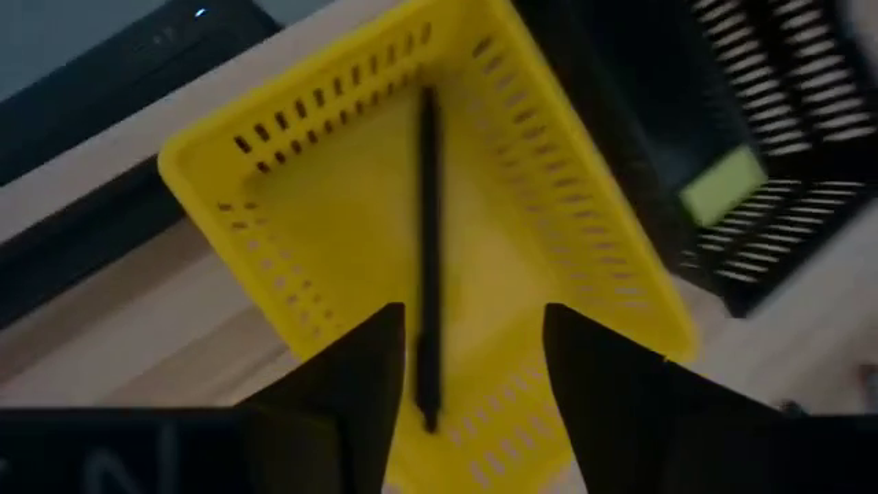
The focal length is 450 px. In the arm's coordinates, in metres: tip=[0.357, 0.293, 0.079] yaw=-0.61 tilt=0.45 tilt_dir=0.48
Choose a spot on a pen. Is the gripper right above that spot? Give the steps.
Pen: pixel (428, 247)
Where the gripper would land: (428, 306)
Offset right in the image ≈ -0.001 m
Offset up in the image ≈ 0.024 m
Image right, in the arm's axes = (cos(yaw), sin(yaw)) = (cos(-0.61), sin(-0.61)) = (0.820, -0.573)
Image up, in the arm's axes = (-sin(yaw), cos(yaw)) = (0.573, 0.820)
Move = offset right × image right + offset up × image up = -0.001 × (0.820, -0.573) + 0.024 × (0.573, 0.820) = (0.013, 0.020) m
Target = tip + move = (0.357, 0.293) + (0.013, 0.020) = (0.370, 0.313) m
Length of the move = √(0.013² + 0.020²) = 0.024 m
Lined up (within 0.02 m)? 0.024 ≥ 0.02, so no
